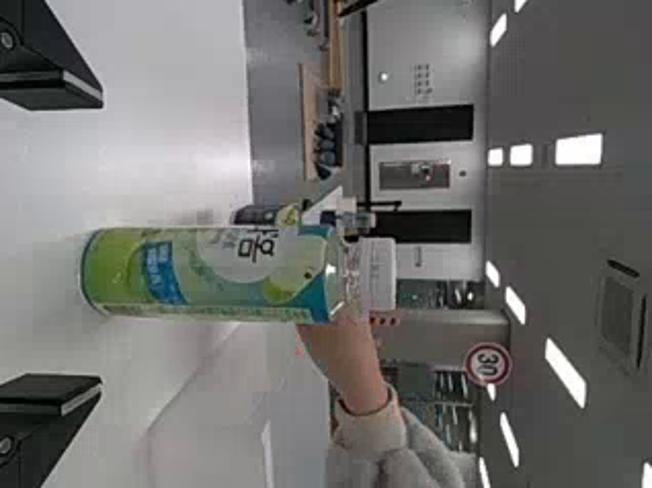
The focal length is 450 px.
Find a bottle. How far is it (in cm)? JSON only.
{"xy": [208, 273], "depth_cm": 25.3}
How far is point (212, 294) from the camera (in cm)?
25.7
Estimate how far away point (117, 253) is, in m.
0.270
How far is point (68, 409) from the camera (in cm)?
14.9
